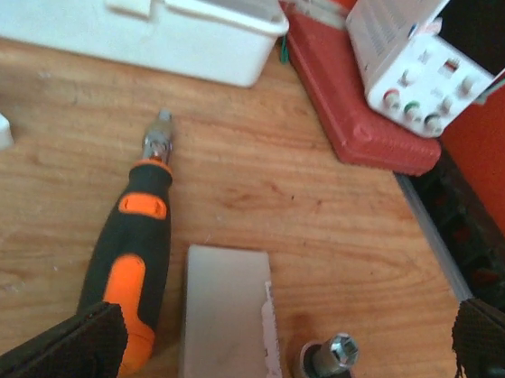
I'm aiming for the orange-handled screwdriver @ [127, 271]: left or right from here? left
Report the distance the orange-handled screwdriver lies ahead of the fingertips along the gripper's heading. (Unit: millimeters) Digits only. 52
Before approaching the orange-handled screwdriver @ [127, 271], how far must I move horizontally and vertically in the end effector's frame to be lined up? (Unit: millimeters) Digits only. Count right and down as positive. [-72, 27]
